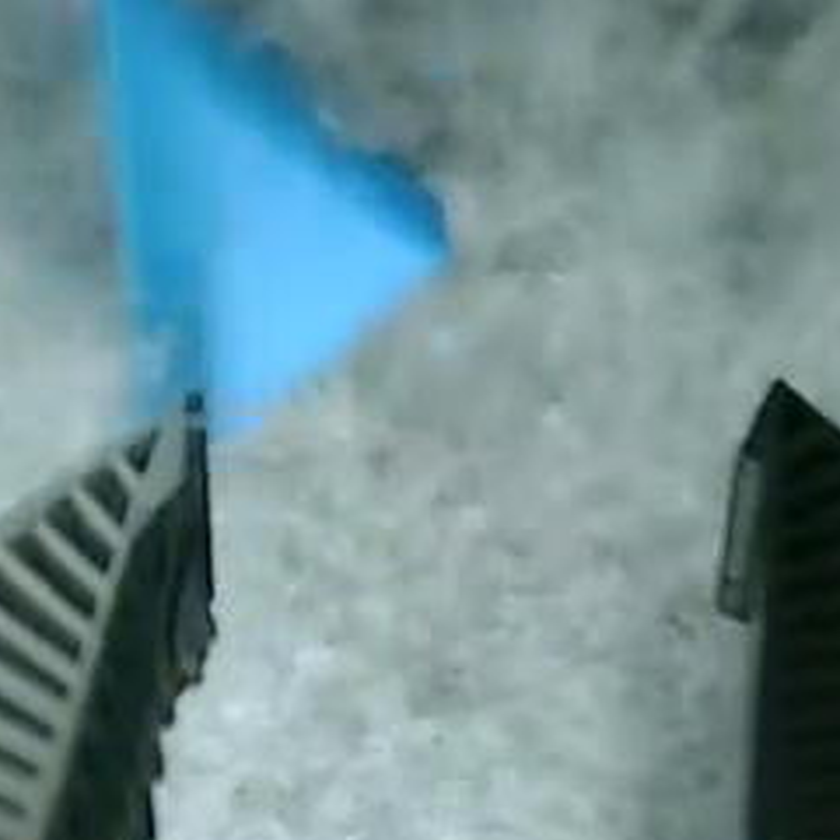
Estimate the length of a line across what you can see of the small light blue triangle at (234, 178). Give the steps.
Physical span ≈ 2.2 cm
Edges: (114, 196), (391, 156)
Span in the image = √((391 - 114)² + (196 - 156)²) = 280 px
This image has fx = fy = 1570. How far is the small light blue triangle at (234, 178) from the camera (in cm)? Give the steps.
Depth = focal length · physical span / span in the image = 1570 · 2.2 / 280 = 12.3 cm
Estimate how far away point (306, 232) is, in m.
0.119
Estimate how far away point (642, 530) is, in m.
0.151
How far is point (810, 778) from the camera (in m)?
0.086
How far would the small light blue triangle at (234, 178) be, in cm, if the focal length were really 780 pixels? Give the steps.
Depth = focal length · physical span / span in the image = 780 · 2.2 / 280 = 6.1 cm
